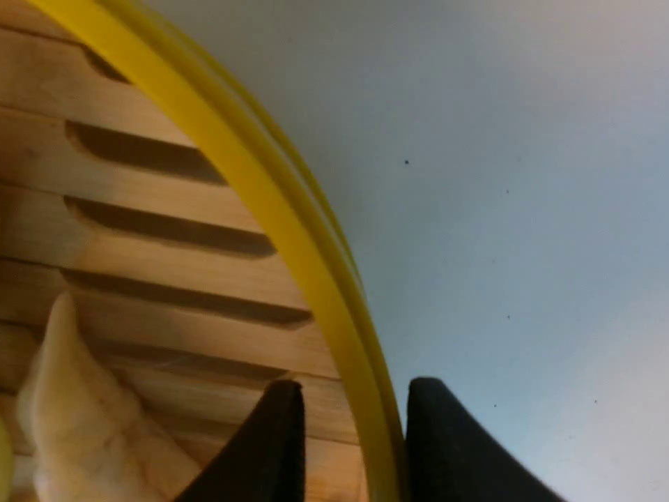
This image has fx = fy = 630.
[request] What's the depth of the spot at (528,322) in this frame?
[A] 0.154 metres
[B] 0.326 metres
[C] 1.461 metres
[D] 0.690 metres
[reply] A
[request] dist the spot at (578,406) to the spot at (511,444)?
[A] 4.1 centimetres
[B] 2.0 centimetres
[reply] B
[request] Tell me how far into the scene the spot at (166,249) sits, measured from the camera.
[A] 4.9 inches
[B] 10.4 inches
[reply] A
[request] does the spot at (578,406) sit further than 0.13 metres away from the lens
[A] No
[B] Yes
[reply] B
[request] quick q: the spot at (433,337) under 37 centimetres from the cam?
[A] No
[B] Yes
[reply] B
